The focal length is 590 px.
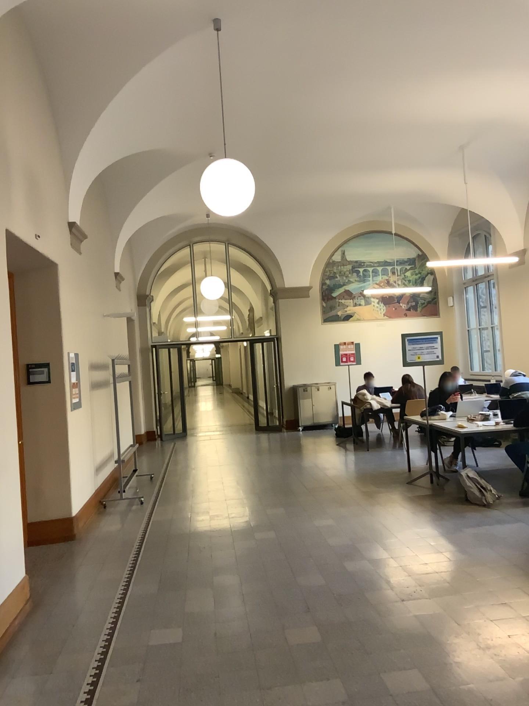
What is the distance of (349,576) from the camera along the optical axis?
13.7ft

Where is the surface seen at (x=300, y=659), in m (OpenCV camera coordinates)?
(0.20, 1.65, 3.09)

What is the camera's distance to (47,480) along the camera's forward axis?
197 inches

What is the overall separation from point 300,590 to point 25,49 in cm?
478

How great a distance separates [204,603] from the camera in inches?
152

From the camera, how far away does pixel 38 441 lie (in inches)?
192

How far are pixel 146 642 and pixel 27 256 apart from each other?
3075mm

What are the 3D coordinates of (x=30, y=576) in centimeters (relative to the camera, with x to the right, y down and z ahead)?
(-177, 176, 447)

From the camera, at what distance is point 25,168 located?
15.0 feet

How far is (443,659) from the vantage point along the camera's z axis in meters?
3.01

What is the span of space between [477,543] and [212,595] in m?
2.18

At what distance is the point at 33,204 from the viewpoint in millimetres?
4750

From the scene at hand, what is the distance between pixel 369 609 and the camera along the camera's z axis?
3611 mm

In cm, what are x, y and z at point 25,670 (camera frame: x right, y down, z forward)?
(-129, 175, 316)

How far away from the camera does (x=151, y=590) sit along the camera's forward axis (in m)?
4.13
